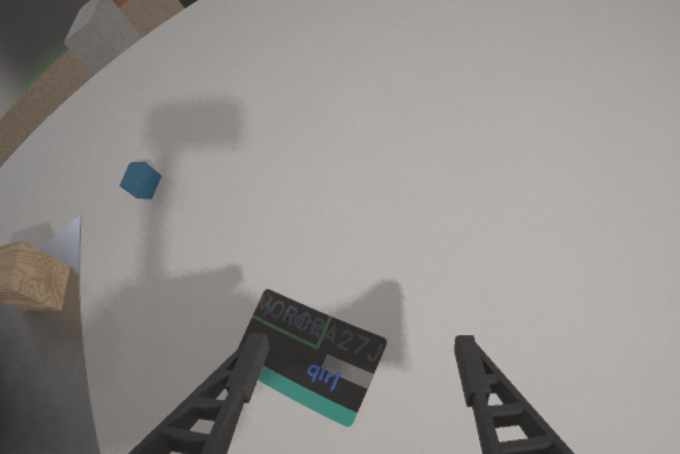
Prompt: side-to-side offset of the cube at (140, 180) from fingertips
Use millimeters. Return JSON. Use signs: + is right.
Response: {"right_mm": -196}

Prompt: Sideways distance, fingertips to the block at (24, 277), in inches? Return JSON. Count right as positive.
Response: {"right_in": -12.0}

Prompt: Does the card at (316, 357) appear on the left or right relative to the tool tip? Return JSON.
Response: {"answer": "left"}

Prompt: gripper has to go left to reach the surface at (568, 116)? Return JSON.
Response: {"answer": false}

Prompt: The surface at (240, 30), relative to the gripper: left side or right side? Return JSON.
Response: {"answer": "left"}

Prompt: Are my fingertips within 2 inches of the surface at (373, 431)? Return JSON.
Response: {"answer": false}

